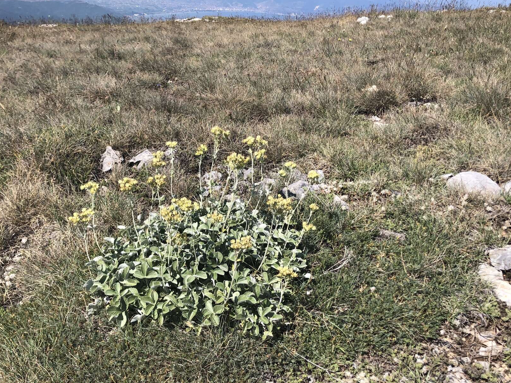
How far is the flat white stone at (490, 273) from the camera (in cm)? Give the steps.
Endpoints: (478, 269), (503, 279)
Physical span ~ 20.3 cm
Apparent span = sqrt((503 - 478)**2 + (279 - 269)**2) = 27 px
Focal length ~ 330 px
Distance = focal length * physical span / apparent span = 330 * 20.3 / 27 = 248.1 cm
